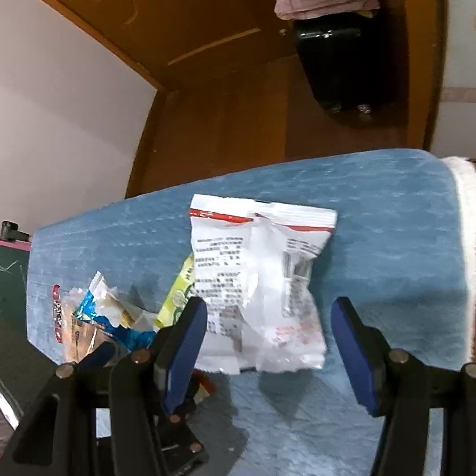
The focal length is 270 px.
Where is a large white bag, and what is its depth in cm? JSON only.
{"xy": [259, 285], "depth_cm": 13.4}
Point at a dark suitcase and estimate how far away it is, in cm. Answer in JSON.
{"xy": [339, 62], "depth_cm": 65.2}
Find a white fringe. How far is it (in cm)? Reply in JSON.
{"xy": [469, 227], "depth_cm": 14.7}
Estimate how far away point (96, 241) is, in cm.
28.2
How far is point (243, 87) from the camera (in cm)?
114.0
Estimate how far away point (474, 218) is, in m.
0.150
